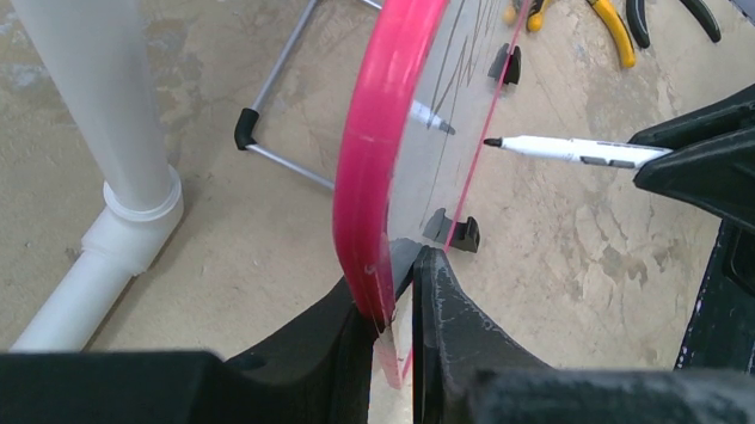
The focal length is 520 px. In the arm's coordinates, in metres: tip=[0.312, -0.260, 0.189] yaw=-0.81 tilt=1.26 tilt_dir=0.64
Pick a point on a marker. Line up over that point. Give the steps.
Marker: at (562, 148)
Where the gripper would land: (309, 323)
Offset right in the image ≈ 0.068 m
Offset up in the image ≈ 0.053 m
Image right, in the arm's axes = (cos(yaw), sin(yaw)) = (cos(-0.81), sin(-0.81)) = (0.689, -0.724)
Image up, in the arm's axes = (-sin(yaw), cos(yaw)) = (0.724, 0.689)
Move = offset right × image right + offset up × image up = 0.068 × (0.689, -0.724) + 0.053 × (0.724, 0.689) = (0.085, -0.013) m
New position = tip + move = (0.312, -0.260) + (0.085, -0.013) = (0.397, -0.273) m
Length of the move = √(0.085² + (-0.013)²) = 0.086 m
Lined up before the move (within 0.02 m)? 0.086 ≥ 0.02, so no
